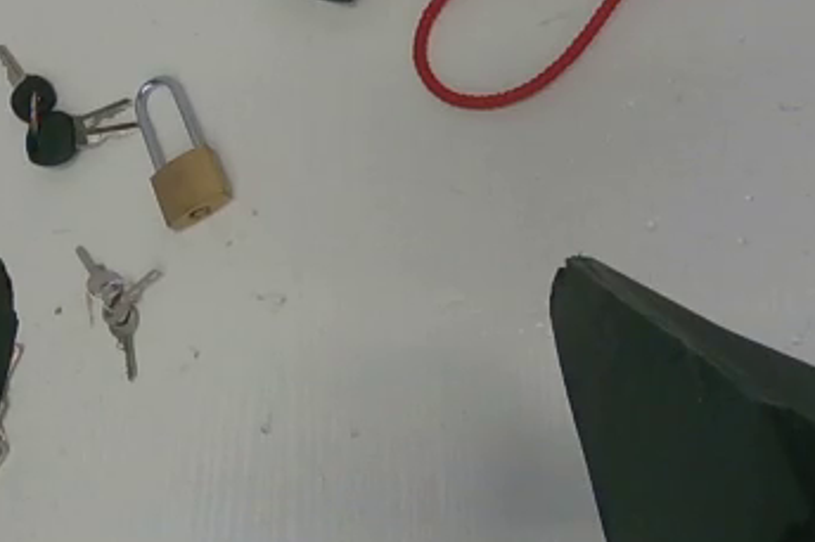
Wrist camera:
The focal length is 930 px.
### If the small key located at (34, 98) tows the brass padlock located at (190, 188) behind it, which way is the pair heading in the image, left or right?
left

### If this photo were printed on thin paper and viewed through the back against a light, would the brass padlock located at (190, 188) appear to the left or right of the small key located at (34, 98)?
left

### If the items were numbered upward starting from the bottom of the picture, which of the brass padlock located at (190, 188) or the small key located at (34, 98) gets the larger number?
the small key

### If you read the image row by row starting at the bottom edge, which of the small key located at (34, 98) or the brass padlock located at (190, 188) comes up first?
the brass padlock

